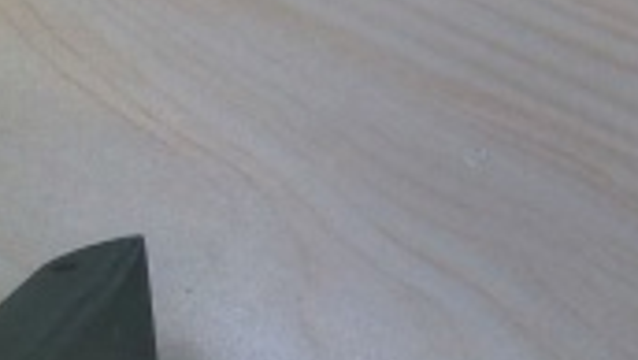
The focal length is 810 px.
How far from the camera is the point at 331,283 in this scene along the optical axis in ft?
0.362

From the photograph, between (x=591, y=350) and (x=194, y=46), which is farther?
(x=194, y=46)

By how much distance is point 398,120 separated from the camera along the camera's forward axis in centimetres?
12.4

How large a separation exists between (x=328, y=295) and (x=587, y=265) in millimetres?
36

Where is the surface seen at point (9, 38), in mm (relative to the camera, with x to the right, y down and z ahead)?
(-51, -23, 139)

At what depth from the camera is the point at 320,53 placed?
0.436 feet

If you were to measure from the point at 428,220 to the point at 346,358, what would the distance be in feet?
0.077

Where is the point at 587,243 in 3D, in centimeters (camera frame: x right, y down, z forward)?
(3.8, 0.9, 11.1)

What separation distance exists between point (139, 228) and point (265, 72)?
0.107 feet

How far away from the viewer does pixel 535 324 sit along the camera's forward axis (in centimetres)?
10.5

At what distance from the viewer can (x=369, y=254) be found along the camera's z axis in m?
0.112

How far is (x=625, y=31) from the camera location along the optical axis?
0.430 ft

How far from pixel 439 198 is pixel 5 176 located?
6.4 centimetres

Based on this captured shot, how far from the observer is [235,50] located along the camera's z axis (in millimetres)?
135

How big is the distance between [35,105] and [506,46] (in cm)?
7.5

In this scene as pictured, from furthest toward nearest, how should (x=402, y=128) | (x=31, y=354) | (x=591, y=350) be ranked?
(x=402, y=128) > (x=591, y=350) > (x=31, y=354)

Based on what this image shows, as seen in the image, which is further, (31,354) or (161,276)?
(161,276)

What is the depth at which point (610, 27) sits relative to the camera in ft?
0.432

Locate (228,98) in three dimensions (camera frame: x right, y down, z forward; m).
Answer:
(-0.014, -0.013, 0.129)

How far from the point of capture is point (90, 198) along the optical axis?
121 mm

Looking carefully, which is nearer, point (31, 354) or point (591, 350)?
point (31, 354)

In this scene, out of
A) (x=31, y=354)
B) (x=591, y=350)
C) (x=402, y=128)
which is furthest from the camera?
(x=402, y=128)

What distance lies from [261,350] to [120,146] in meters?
0.040
